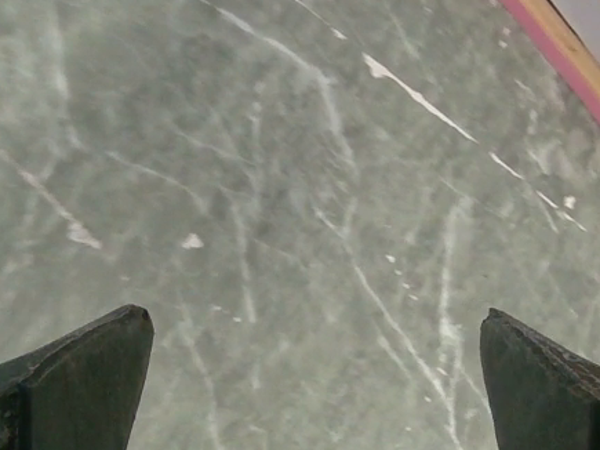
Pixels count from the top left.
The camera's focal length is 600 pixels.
Looking at pixel 582,413 and pixel 357,388, what sits nearer the lens is pixel 582,413.
Comparing how far pixel 171,26 and pixel 300,435 are from the camera, the farther is pixel 171,26.
In this image, the depth of pixel 221,222 is roughly 42 cm.
Between pixel 582,413 and pixel 592,293, the distance is 34 cm.
The distance between the lens and pixel 592,293 is 38 cm.
The camera is separated from pixel 93,225 by 42 cm.
Between pixel 357,388 and pixel 171,26, the distance is 29 cm.
The distance separating pixel 221,222 and pixel 93,225 is roughly 9 cm.
